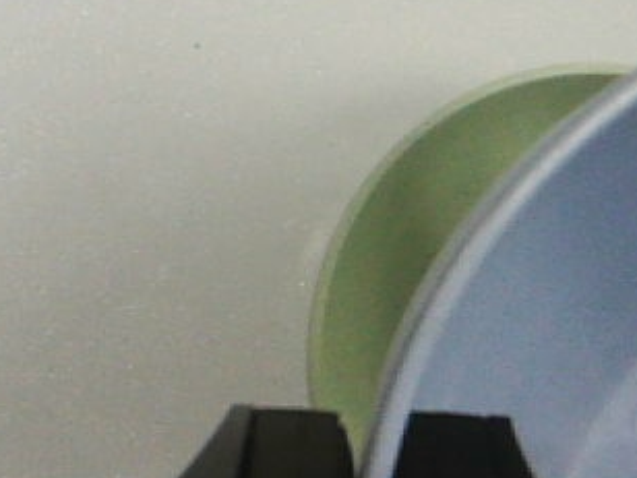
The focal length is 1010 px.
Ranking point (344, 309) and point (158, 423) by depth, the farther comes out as point (158, 423).
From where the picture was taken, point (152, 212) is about 28 cm away.
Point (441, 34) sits 29 cm from the camera.
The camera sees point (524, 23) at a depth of 29 cm.
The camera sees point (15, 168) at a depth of 28 cm.
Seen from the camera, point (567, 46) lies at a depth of 29 cm.
